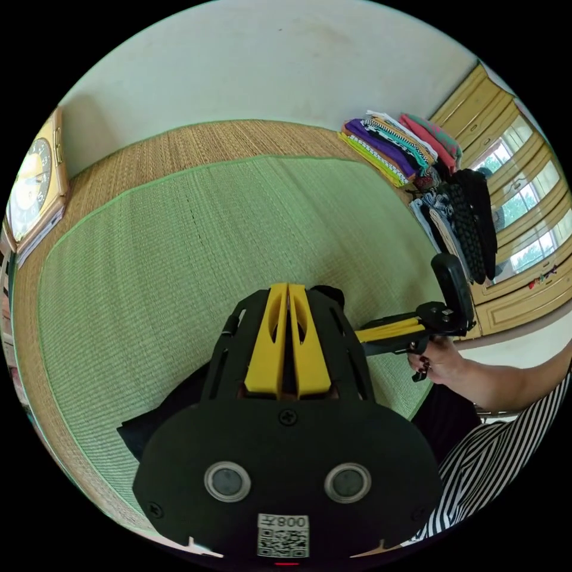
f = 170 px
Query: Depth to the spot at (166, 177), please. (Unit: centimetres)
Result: 24.5 cm.
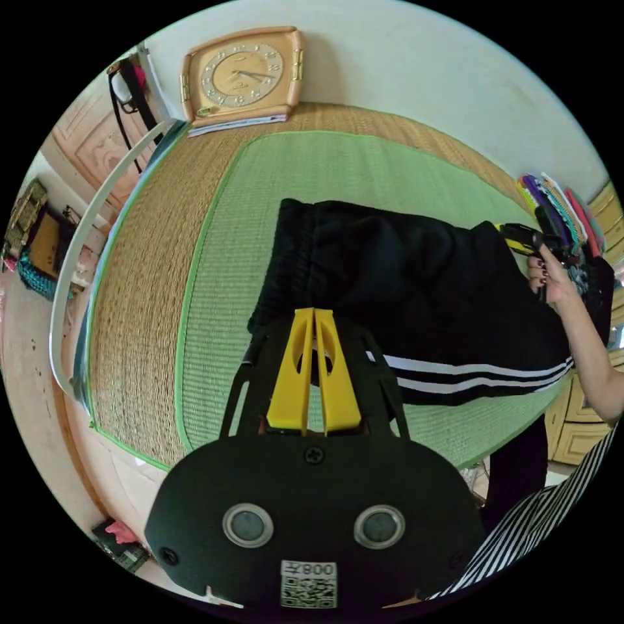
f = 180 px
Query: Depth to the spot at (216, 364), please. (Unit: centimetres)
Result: 20.9 cm.
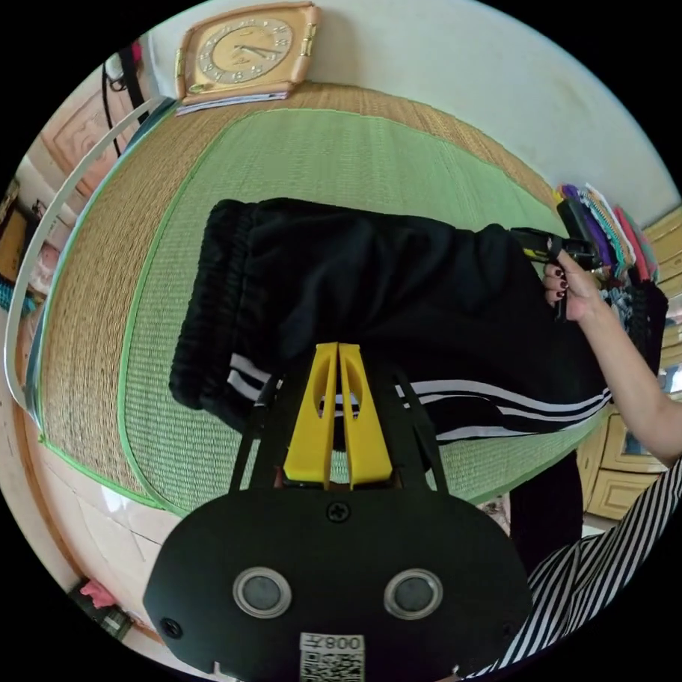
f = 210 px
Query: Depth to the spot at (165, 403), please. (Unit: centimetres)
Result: 16.7 cm.
